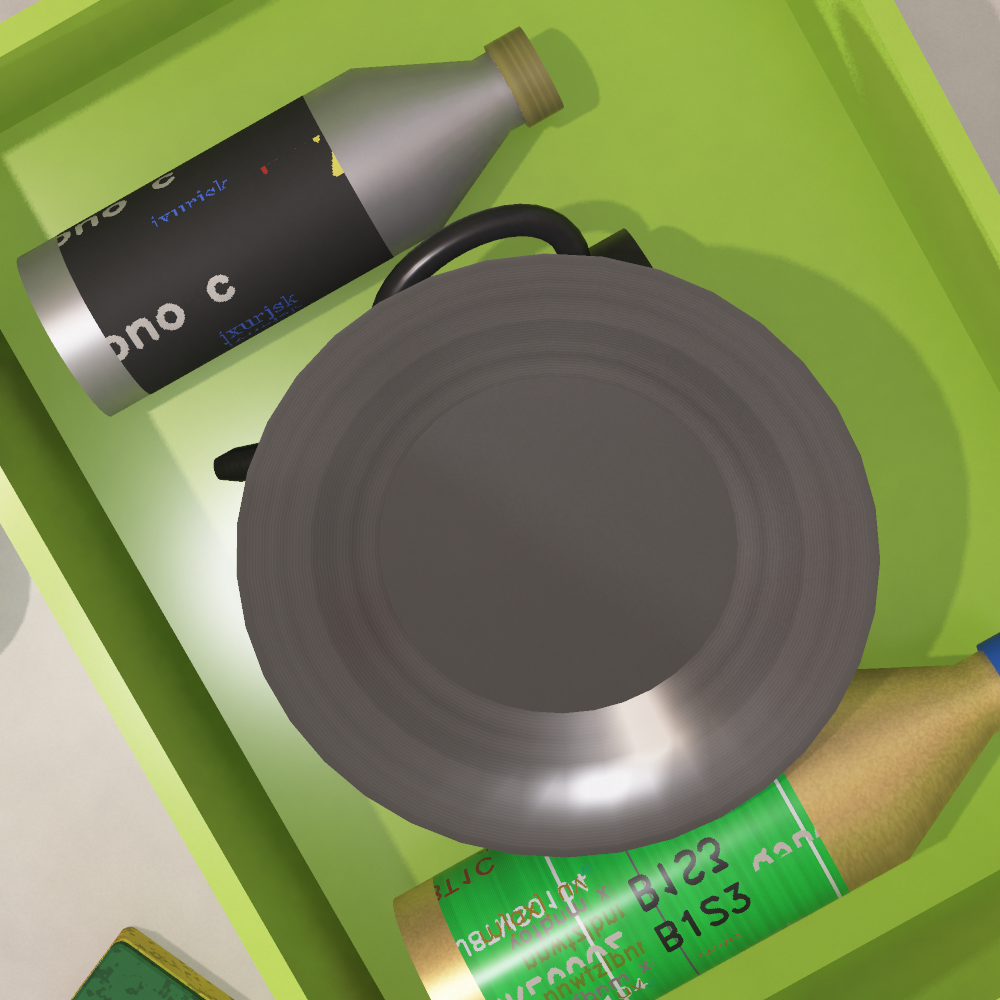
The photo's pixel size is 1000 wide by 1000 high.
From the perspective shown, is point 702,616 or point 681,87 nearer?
point 702,616

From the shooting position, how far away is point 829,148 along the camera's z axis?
846 mm

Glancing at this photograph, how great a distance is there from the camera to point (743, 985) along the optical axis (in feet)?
2.840

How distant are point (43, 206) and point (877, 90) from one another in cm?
28.0

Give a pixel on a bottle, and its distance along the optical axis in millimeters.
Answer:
(276, 216), 788 millimeters

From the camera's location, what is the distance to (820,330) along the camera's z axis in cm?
85.0

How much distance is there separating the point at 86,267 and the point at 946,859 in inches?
13.81

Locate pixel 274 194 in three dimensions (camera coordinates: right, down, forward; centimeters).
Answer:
(-7.0, -9.5, 78.8)

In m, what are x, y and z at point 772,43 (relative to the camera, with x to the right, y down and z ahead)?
(0.091, -0.153, 0.844)

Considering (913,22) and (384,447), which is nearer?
(384,447)

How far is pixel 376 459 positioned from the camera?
762 mm

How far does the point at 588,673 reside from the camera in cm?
78.4

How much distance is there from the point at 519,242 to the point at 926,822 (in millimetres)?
233

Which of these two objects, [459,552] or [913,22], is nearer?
[459,552]

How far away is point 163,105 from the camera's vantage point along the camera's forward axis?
33.26 inches

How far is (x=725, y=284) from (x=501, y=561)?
141 millimetres

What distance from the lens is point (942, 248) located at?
81.2cm

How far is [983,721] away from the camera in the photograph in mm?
811
